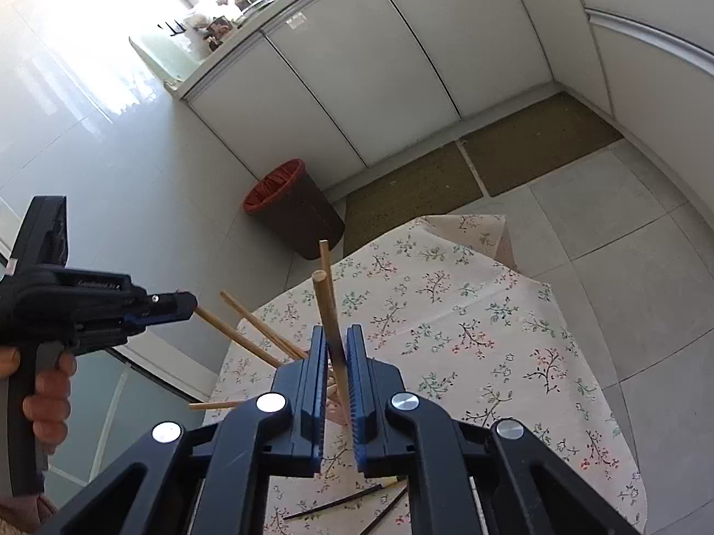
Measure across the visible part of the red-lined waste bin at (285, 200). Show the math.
Actual size ≈ 21.2 cm
Opposite edges: (272, 231), (322, 194)
Apparent size = sqrt((322 - 272)^2 + (231 - 194)^2) = 62 px
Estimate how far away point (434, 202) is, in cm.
101.7
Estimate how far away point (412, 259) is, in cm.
52.9
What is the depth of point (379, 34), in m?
0.888
